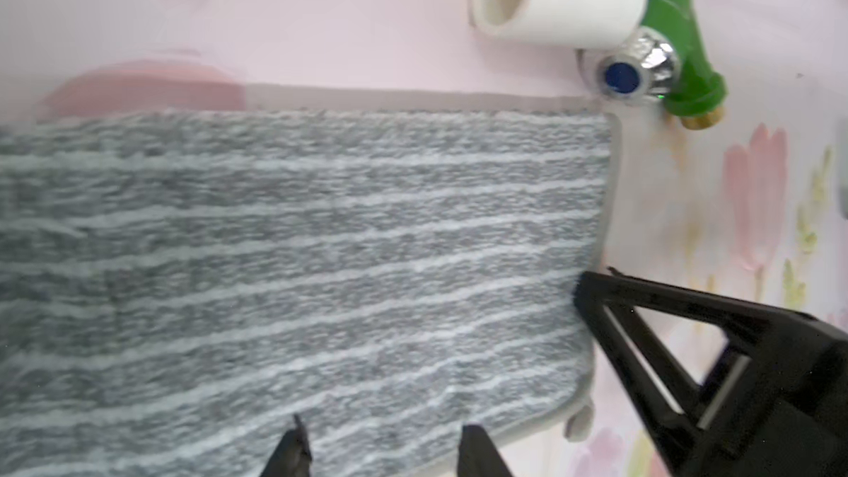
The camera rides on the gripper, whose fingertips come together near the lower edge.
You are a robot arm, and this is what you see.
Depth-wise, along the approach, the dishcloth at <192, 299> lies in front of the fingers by 4.2 centimetres.
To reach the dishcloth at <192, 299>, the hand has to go left.
